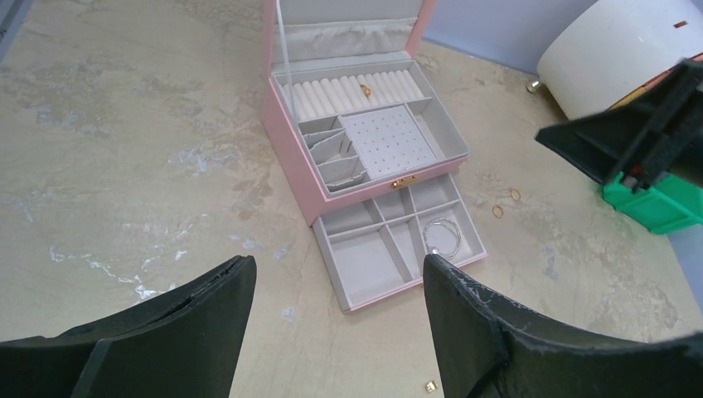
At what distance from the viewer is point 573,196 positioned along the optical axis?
0.66m

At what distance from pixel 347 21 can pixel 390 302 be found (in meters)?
0.35

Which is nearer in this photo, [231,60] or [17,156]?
[17,156]

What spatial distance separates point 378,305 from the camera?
436mm

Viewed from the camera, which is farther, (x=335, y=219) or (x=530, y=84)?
(x=530, y=84)

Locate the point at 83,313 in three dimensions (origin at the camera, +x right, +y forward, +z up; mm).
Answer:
(-256, 329, -103)

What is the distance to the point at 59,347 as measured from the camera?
0.05m

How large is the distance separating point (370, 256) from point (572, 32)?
0.55m

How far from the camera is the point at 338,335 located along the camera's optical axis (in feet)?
1.33

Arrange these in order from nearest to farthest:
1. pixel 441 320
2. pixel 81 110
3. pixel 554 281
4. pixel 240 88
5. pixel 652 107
pixel 441 320 → pixel 652 107 → pixel 81 110 → pixel 240 88 → pixel 554 281

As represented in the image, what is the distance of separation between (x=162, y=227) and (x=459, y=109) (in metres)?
0.52

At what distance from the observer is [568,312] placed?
54.0 cm

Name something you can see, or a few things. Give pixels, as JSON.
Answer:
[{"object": "thin silvery bracelet", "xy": [443, 236]}]

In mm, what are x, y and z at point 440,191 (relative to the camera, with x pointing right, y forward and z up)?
(125, 534, 16)

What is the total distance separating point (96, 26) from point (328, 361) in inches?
20.00

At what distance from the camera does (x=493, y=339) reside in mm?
74

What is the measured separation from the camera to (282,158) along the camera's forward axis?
0.45 meters

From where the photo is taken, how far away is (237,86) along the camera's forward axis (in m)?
0.49
